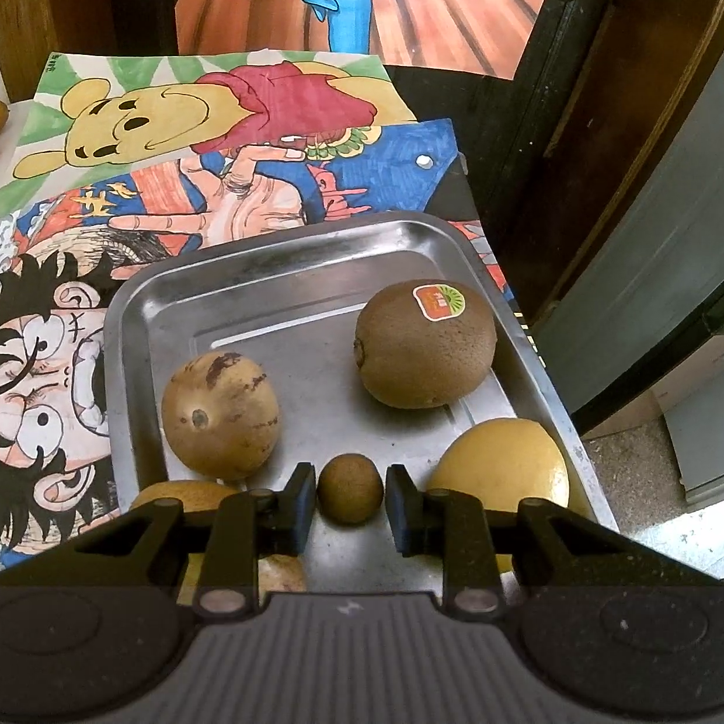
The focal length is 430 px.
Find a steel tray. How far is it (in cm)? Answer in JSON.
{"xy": [282, 298], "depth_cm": 22.2}
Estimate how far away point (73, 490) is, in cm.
16.4
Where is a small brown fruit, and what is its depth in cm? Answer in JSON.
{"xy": [351, 490], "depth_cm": 15.1}
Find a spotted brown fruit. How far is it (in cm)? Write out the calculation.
Location: (221, 419)
Opposite edges: (192, 360), (250, 474)
Apparent span = sqrt((250 - 192)^2 + (474 - 360)^2) = 128 px
Actual span: about 4.9 cm
Distance = focal length * actual span / apparent span = 430 * 4.9 / 128 = 16.5 cm
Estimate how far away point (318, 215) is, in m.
0.246
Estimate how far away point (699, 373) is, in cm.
63.0
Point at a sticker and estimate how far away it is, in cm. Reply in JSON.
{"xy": [438, 300], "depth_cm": 16.9}
